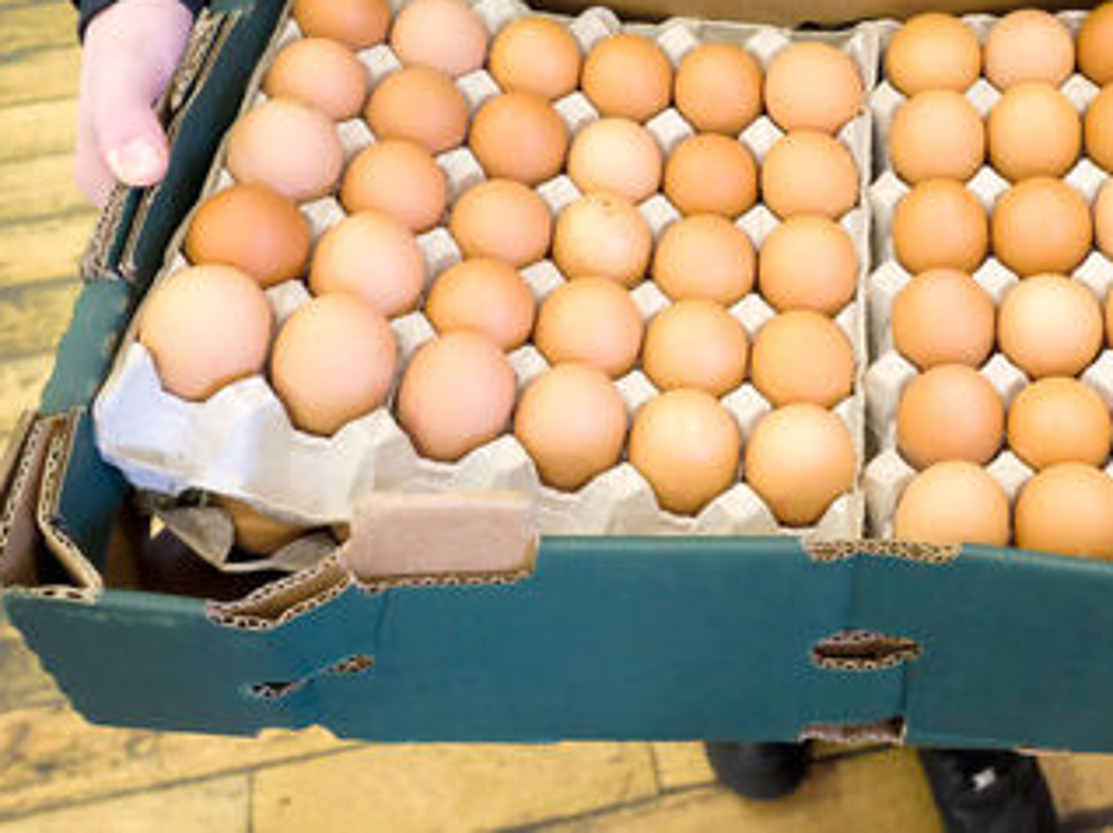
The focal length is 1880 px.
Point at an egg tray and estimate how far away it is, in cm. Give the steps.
Pixel: (376, 442)
Edges: (138, 484), (866, 162)
Span in the image = sqrt((866 - 138)**2 + (484 - 162)**2) = 796 px
Actual span ~ 27.8 cm
Distance = focal length * actual span / span in the image = 1880 * 27.8 / 796 = 65.7 cm
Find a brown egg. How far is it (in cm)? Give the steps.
Pixel: (204, 330)
Edges: (155, 372), (257, 285)
Span in the image = sqrt((257 - 155)**2 + (372 - 285)**2) = 134 px
Actual span ~ 4.7 cm
Distance = focal length * actual span / span in the image = 1880 * 4.7 / 134 = 65.9 cm
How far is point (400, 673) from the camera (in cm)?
62.9
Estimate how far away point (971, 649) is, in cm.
62.7
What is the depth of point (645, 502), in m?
0.680
